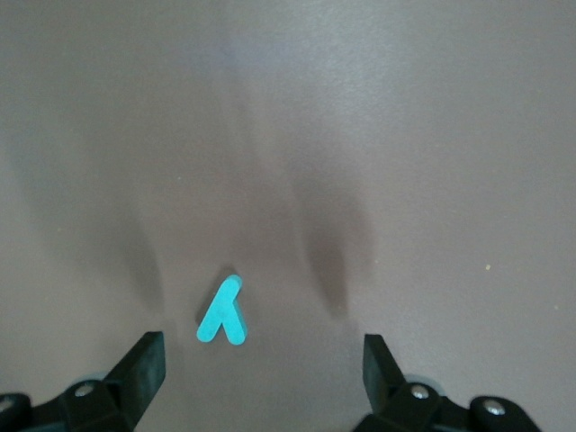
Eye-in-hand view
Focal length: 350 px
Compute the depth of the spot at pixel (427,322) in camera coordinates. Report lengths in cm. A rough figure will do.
17cm from the camera.
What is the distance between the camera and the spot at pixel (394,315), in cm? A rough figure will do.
Maybe 17cm.
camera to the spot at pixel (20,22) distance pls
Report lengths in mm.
It's roughly 160mm from the lens.
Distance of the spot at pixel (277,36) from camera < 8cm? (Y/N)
N
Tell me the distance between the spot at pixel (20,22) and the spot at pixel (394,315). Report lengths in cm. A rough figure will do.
The distance is about 23cm.
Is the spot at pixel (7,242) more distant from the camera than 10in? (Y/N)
N
